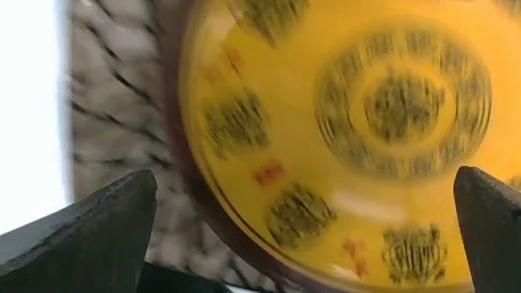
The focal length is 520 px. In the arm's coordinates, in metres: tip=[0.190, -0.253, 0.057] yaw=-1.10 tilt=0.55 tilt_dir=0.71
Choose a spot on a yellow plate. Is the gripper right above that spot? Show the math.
Yellow plate: at (411, 97)
Where the gripper would land: (313, 137)
Error right in the image ≈ 0.032 m
Error up in the image ≈ 0.015 m
Image right, in the arm's axes = (cos(yaw), sin(yaw)) = (cos(-1.10), sin(-1.10)) = (0.454, -0.891)
Image up, in the arm's axes = (-sin(yaw), cos(yaw)) = (0.891, 0.454)
Move = error right × image right + error up × image up = 0.032 × (0.454, -0.891) + 0.015 × (0.891, 0.454) = (0.028, -0.022) m
Goal = tip + move = (0.190, -0.253) + (0.028, -0.022) = (0.218, -0.275) m
Length of the move = √(0.028² + (-0.022)²) = 0.036 m
Lined up (within 0.02 m)? 0.036 ≥ 0.02, so no
